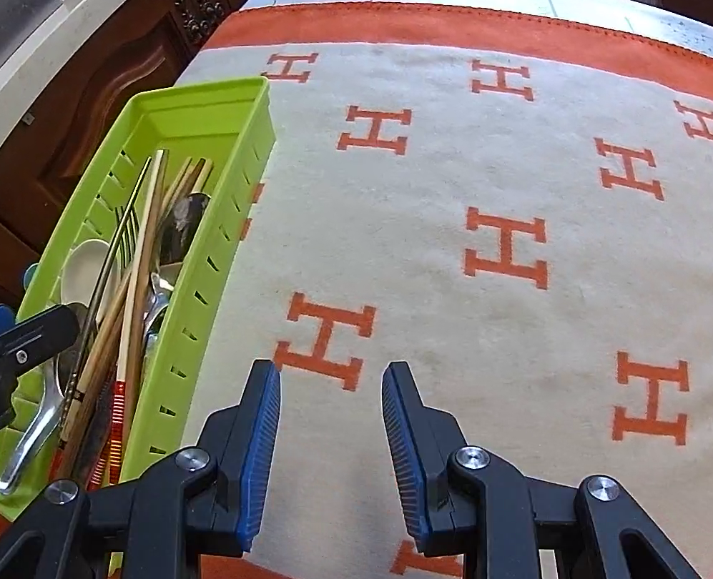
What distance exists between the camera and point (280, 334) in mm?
229

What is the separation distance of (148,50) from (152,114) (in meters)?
0.260

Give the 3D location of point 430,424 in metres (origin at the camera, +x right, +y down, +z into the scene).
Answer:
(0.017, 0.031, 0.096)

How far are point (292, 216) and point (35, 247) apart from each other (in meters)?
0.303

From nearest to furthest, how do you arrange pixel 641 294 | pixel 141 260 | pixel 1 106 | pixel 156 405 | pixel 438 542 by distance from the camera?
1. pixel 438 542
2. pixel 156 405
3. pixel 641 294
4. pixel 141 260
5. pixel 1 106

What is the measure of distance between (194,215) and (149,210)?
3.8 cm

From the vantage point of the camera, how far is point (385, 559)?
0.172 meters

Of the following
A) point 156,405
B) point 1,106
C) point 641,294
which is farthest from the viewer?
point 1,106

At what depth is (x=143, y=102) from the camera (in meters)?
0.286

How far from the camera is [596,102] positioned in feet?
0.893

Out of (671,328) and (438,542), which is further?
(671,328)

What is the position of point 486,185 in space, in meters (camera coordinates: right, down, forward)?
(0.079, -0.062, 0.252)

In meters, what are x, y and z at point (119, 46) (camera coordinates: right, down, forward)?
(-0.277, -0.285, 0.403)

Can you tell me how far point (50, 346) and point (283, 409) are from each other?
128mm

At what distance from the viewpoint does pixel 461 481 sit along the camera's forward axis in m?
0.078

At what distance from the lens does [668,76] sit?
27.7 centimetres

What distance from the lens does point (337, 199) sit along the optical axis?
26.3 cm

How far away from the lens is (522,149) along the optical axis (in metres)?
0.261

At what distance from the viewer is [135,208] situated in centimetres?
24.3

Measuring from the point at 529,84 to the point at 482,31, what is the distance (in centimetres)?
8.2

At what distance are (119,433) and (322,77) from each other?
0.959 ft

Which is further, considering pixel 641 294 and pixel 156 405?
pixel 641 294

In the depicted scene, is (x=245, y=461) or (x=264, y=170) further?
(x=264, y=170)
